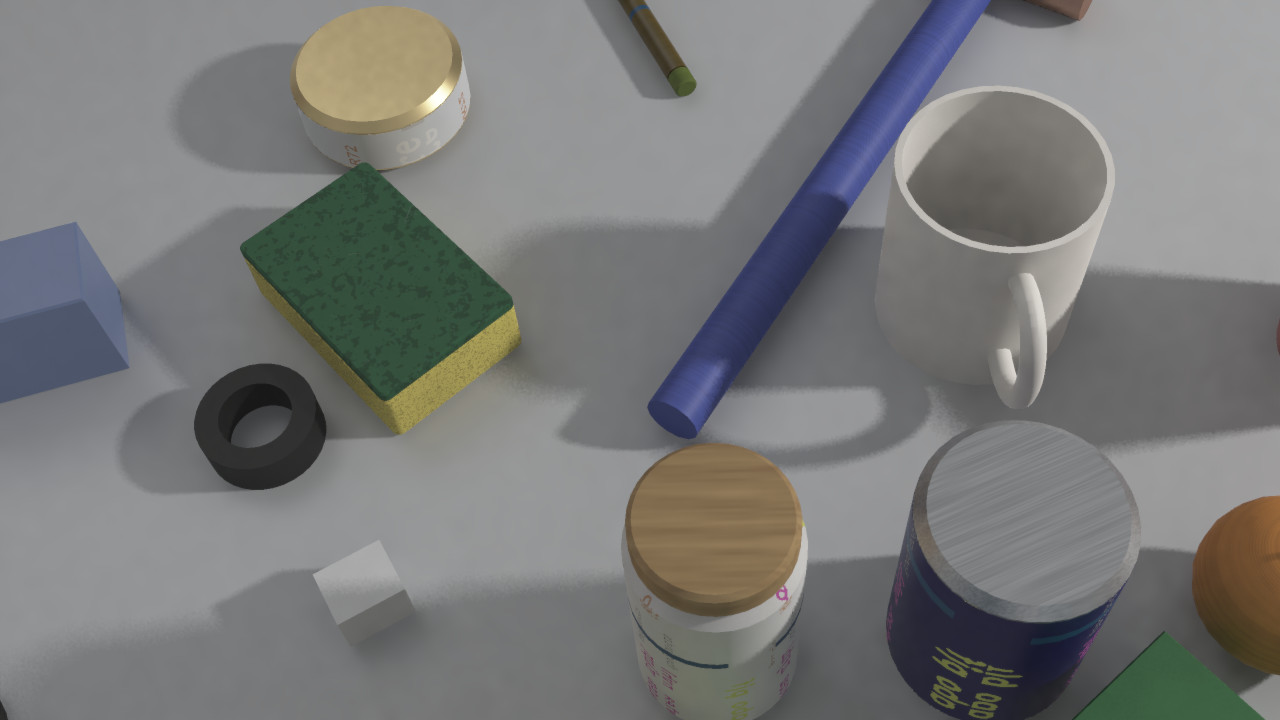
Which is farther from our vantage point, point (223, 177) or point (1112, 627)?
point (223, 177)

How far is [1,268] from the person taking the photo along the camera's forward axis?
0.619 m

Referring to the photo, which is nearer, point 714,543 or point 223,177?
point 714,543

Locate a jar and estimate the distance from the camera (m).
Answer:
(715, 581), 0.452 m

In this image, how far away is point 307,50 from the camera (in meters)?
0.708

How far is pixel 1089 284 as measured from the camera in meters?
0.650

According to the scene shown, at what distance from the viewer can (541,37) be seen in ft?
2.470

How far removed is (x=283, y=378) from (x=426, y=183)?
13.3 cm

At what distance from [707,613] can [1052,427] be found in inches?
5.38

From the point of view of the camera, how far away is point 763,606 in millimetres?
465

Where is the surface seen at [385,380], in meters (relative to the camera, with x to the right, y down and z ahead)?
(-0.107, 0.009, 0.601)

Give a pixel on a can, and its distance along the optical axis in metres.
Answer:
(381,87), 0.692 metres

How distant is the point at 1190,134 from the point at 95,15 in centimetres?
57.4

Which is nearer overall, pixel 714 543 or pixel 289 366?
pixel 714 543

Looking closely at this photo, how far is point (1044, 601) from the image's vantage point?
1.492 ft

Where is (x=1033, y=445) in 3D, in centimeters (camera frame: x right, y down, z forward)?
(13.3, 2.9, 48.5)

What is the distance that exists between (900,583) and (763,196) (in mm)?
237

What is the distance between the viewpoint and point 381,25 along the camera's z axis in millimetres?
715

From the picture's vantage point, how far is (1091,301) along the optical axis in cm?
64.5
